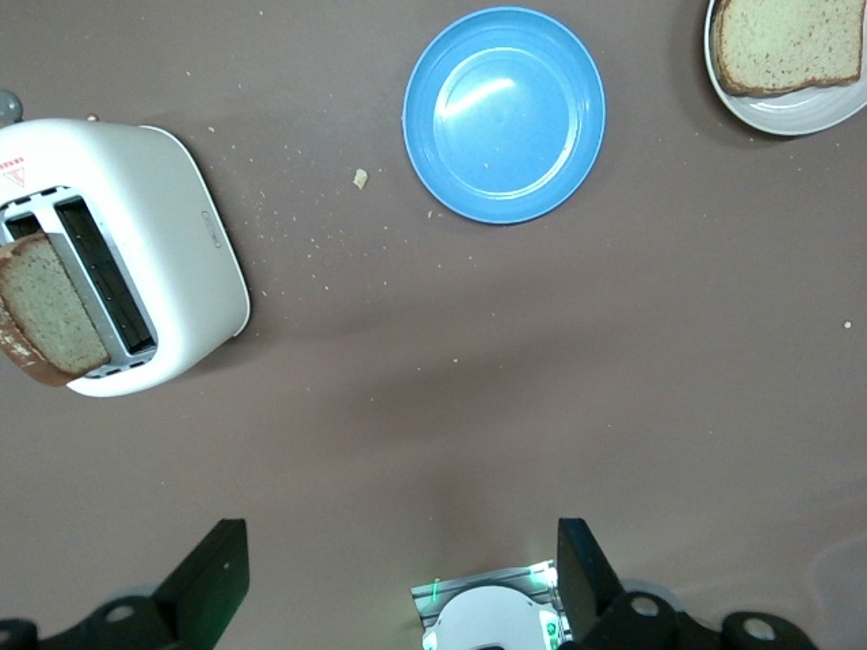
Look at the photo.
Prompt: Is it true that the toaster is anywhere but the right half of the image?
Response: Yes

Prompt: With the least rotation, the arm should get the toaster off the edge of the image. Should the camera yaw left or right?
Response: Right

